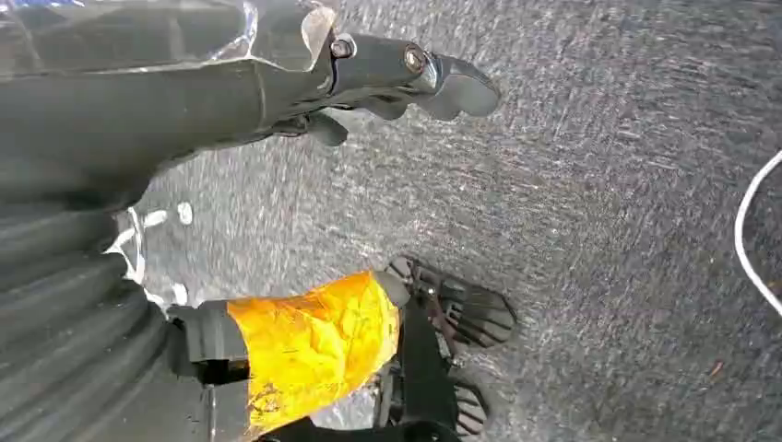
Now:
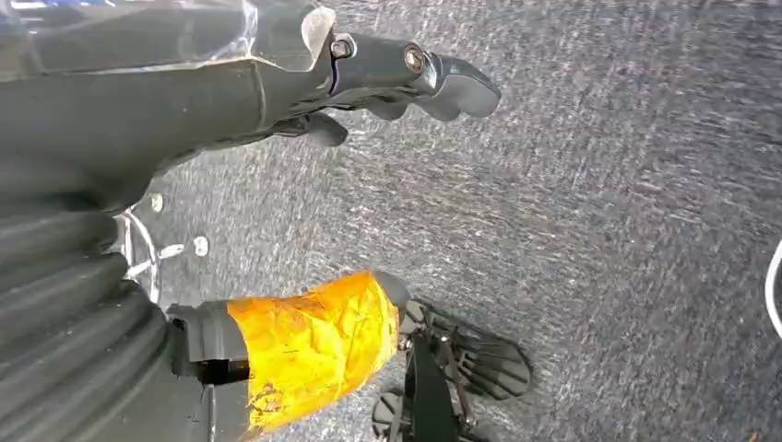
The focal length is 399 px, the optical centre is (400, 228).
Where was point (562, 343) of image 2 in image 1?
[545, 291]
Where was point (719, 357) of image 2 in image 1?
[690, 296]
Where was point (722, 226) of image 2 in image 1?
[697, 170]
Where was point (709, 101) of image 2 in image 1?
[688, 46]
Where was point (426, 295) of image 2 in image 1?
[413, 250]
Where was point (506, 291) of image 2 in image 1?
[491, 243]
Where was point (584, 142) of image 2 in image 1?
[566, 92]
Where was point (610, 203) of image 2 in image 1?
[590, 153]
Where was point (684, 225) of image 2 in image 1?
[661, 171]
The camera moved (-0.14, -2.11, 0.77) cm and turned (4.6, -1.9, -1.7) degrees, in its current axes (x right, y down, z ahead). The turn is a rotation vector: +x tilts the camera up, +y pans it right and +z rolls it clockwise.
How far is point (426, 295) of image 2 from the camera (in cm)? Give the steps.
Match in image 1: (413, 250)
Lens distortion: small
With the camera's turn undone = (413, 250) rotated by (-4.6, 1.9, 1.7) degrees = (425, 283)
Parallax in y = 283 - 295 = -12 px
Pixels from centre = 283 - 228 = 55 px
Depth = (focal length * move down - pixels from centre * move ahead) / parallax = (399 * (-2.11) - 55 * 0.77) / (-12) = (-841.89 - 42.35) / (-12) = -884.24 / (-12) = 73.7 cm
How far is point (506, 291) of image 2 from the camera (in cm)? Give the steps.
Match in image 1: (491, 243)
Lens distortion: small
With the camera's turn undone = (491, 243) rotated by (-4.6, 1.9, 1.7) degrees = (505, 278)
Parallax in y = 278 - 291 = -13 px
Pixels from centre = 278 - 228 = 50 px
Depth = (focal length * move down - pixels from centre * move ahead) / parallax = (399 * (-2.11) - 50 * 0.77) / (-13) = (-841.89 - 38.5) / (-13) = -880.39 / (-13) = 67.7 cm
